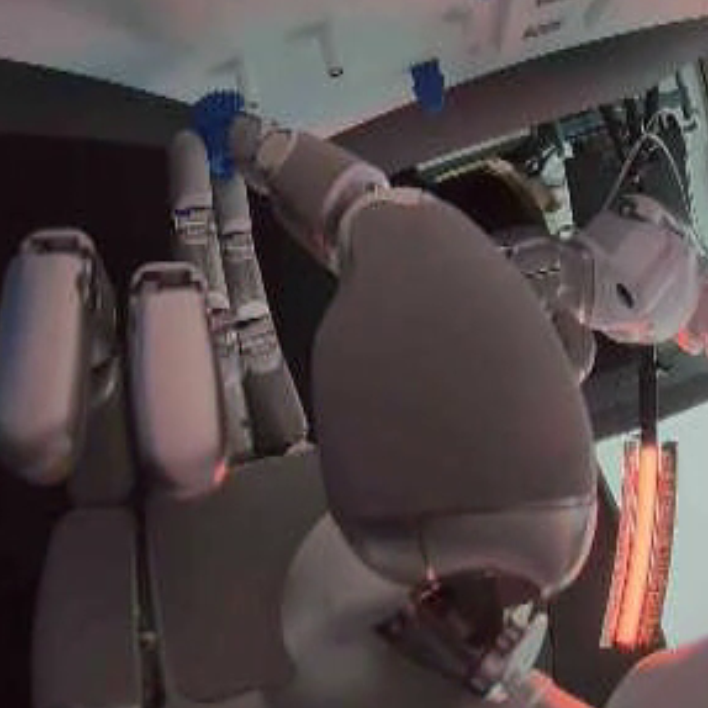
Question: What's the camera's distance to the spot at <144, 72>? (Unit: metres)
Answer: Roughly 0.093 metres.

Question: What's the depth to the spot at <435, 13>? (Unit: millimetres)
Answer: Roughly 126 millimetres.

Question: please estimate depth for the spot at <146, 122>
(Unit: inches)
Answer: Roughly 5.3 inches.

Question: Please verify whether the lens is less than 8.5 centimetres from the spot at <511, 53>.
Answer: No.

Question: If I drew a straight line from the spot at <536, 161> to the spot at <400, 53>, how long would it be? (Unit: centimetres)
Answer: Roughly 159.4 centimetres.

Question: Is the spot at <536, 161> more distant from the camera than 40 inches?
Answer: Yes.

